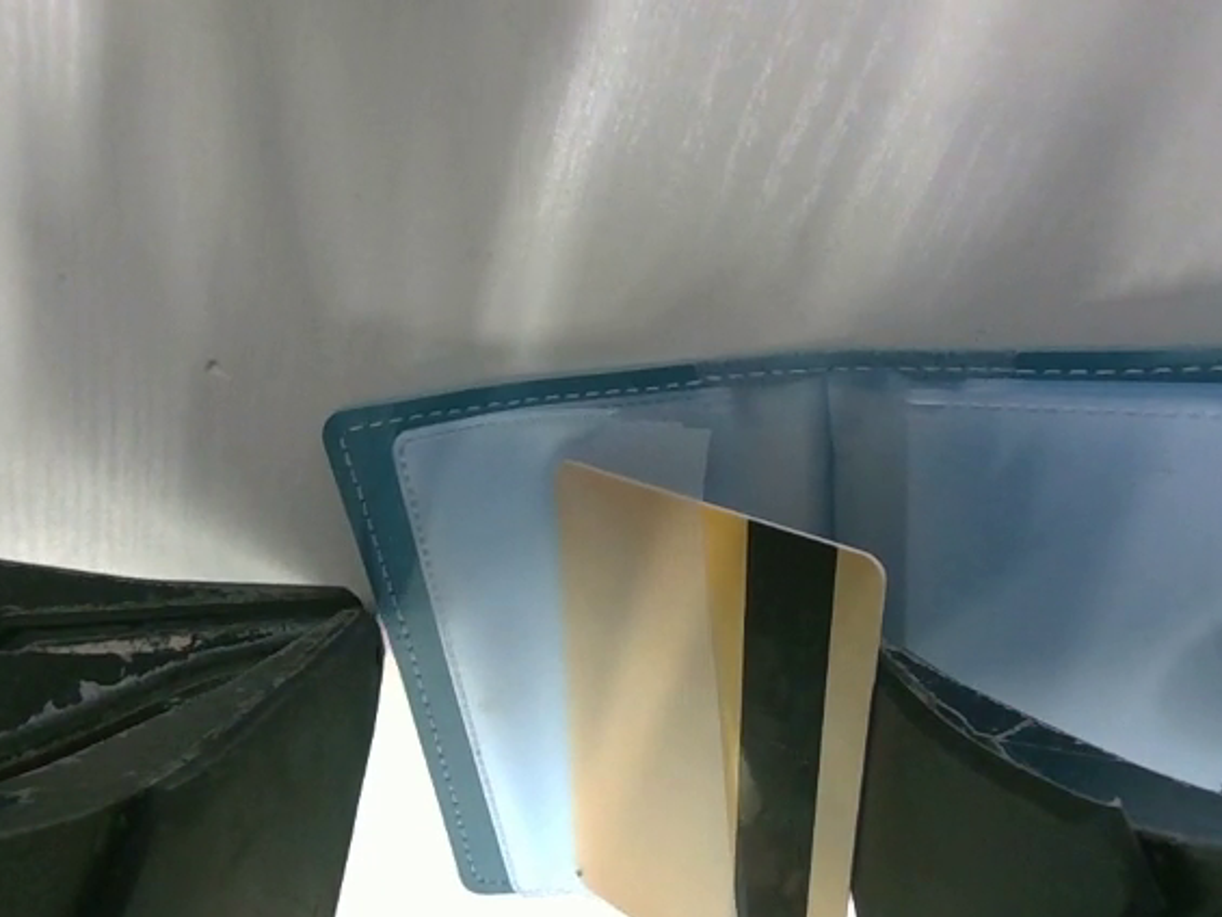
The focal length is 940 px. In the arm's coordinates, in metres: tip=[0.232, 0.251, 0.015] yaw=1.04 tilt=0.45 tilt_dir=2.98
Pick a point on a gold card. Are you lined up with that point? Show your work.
Gold card: at (723, 610)
Where the gripper would land: (591, 625)
Gap right in the image: about 0.021 m
Gap up in the image: about 0.012 m
Image right, in the arm's axes = (cos(yaw), sin(yaw)) = (cos(1.04), sin(1.04)) = (0.506, 0.862)
Image up, in the arm's axes = (-sin(yaw), cos(yaw)) = (-0.862, 0.506)
Move = gap right * image right + gap up * image up = 0.021 * (0.506, 0.862) + 0.012 * (-0.862, 0.506) = (0.000, 0.024) m
New position = tip + move = (0.232, 0.251) + (0.000, 0.024) = (0.232, 0.275) m
Distance to move = sqrt(0.000^2 + 0.024^2) = 0.024 m
Lined up (within 0.02 m)? 0.024 >= 0.02, so no
